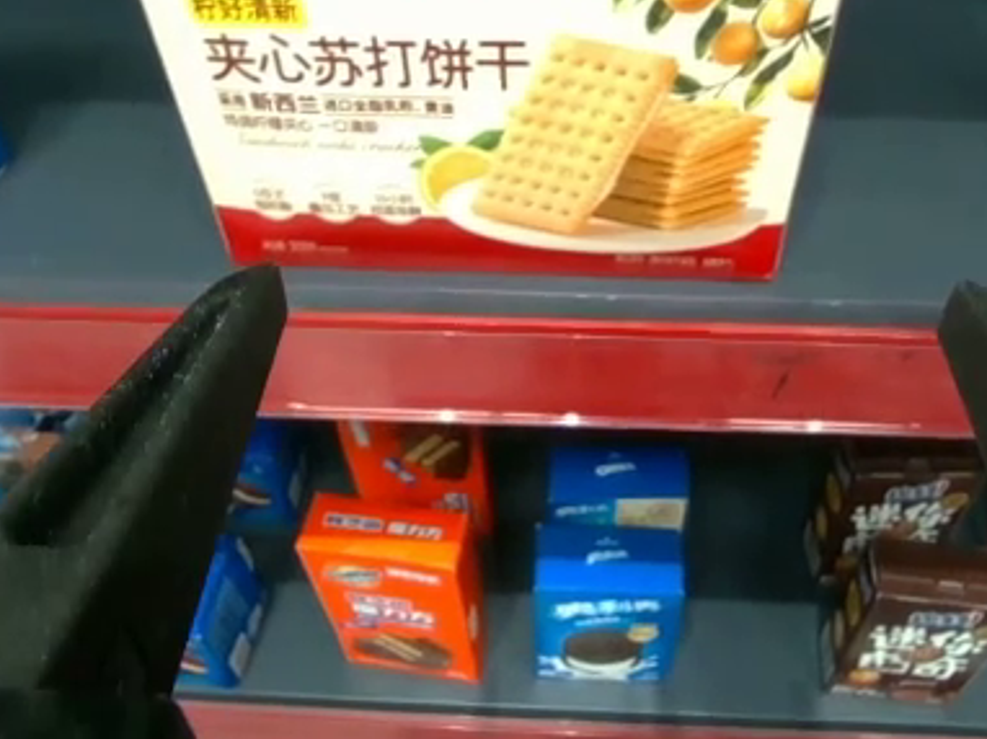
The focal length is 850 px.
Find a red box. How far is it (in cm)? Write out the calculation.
Pixel: (492, 52)
Endpoints: (169, 77), (822, 77)
Apparent span = 822 - 169 = 653 px
True span ≈ 22.5 cm
Depth = focal length × true span / apparent span = 850 × 22.5 / 653 = 29.3 cm
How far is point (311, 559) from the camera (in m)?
0.561
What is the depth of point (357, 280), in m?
0.342
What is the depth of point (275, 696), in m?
0.637
